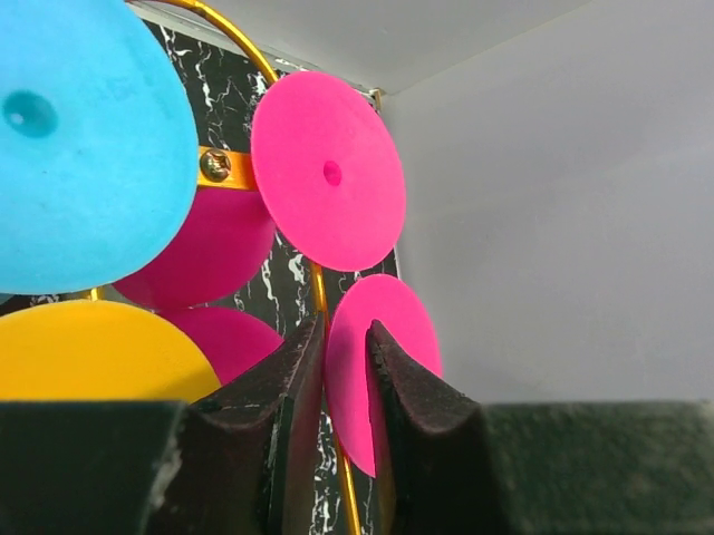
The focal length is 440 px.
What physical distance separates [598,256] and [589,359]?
14.5 cm

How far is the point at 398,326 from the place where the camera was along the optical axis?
173mm

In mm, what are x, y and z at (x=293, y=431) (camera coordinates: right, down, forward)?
(-10, 31, 83)

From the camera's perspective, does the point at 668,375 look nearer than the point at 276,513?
No

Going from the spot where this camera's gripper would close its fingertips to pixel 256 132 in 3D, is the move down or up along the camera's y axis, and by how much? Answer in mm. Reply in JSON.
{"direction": "up", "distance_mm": 62}

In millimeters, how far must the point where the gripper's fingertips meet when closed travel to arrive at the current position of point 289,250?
449

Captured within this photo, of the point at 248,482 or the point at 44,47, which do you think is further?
the point at 44,47

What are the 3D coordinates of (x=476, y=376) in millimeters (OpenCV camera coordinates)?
(214, 176, 727)

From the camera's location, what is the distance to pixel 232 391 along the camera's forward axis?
0.083 meters

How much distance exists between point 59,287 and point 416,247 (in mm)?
738

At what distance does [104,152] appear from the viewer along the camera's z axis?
96mm

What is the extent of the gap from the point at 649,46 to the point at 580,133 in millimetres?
127

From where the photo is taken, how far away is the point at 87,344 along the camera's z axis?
8.5 centimetres

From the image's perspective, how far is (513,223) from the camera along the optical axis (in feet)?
2.229

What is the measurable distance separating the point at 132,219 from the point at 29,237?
0.021 m

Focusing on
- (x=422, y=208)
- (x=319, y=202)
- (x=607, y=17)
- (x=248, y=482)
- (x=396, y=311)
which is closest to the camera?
(x=248, y=482)

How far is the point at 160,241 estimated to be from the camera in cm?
10.3

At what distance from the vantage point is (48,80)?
0.291ft

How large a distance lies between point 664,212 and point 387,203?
537mm

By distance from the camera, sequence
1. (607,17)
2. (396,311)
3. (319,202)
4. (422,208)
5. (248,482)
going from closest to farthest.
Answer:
(248,482), (319,202), (396,311), (607,17), (422,208)

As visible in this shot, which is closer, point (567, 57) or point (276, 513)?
point (276, 513)

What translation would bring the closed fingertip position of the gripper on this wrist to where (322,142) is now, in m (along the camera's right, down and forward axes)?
(-0.007, -0.065, 0.008)

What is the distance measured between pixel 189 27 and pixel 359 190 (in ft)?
1.569

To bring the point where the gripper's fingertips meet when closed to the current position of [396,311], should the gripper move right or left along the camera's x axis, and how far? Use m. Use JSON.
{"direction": "right", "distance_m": 0.021}

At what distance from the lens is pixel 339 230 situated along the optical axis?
157 millimetres

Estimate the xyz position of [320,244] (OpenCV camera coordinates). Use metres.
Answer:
(-0.010, -0.009, 0.149)

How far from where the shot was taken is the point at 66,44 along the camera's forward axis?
9.2cm
